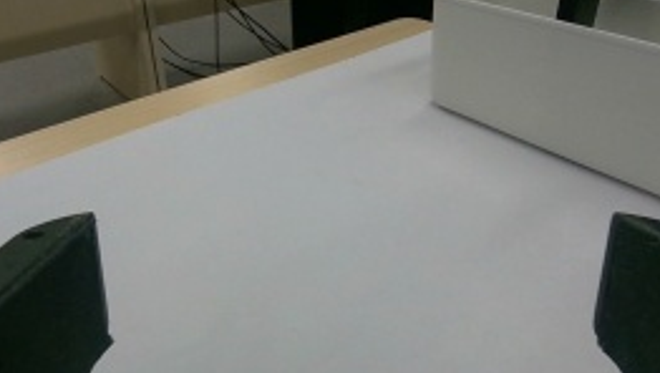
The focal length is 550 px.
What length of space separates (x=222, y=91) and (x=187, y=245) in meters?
0.251

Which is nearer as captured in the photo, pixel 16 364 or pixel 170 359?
pixel 16 364

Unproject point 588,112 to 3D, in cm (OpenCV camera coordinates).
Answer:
(16.8, -4.9, 36.4)

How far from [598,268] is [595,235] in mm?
31

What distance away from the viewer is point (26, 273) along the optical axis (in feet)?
0.230

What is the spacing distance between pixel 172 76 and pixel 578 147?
1882 millimetres

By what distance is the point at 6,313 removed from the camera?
64mm

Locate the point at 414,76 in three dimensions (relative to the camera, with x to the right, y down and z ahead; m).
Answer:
(0.079, -0.104, 0.526)

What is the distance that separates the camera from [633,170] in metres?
0.358

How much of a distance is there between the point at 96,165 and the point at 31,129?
5.514 ft

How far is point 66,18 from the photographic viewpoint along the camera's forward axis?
1.533 m

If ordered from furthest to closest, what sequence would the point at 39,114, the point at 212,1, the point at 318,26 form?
1. the point at 39,114
2. the point at 212,1
3. the point at 318,26

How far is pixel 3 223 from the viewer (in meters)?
0.328

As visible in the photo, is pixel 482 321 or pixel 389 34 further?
pixel 389 34

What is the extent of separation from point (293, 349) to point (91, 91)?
6.859ft

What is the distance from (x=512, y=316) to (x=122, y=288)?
20.2 centimetres

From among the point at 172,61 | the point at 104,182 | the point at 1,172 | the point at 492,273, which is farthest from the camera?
the point at 172,61

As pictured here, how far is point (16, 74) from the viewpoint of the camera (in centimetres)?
220.1

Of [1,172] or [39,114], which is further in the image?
[39,114]

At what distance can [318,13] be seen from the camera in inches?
62.69

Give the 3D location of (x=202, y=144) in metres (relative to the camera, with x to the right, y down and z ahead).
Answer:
(-0.097, -0.032, 0.413)

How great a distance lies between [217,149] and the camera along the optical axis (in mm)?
407

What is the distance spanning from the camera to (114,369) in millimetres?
241
